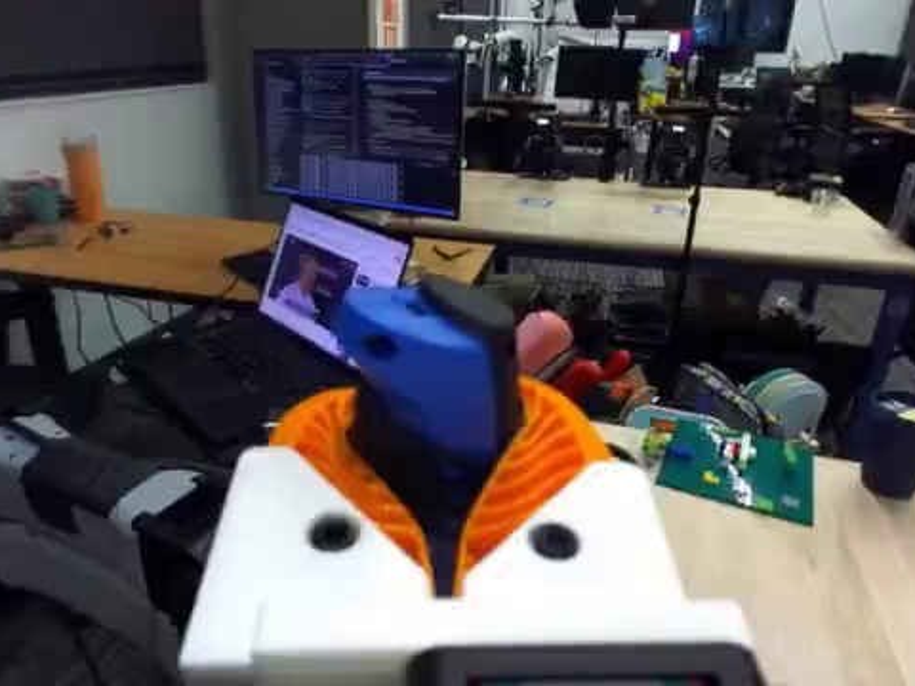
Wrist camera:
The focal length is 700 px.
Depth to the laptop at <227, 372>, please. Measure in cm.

100.4

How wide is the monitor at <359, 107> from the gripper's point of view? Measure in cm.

34.0

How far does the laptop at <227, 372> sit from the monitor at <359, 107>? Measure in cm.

82.9

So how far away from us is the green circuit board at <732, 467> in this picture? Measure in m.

0.803

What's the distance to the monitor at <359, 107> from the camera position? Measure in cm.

159.0

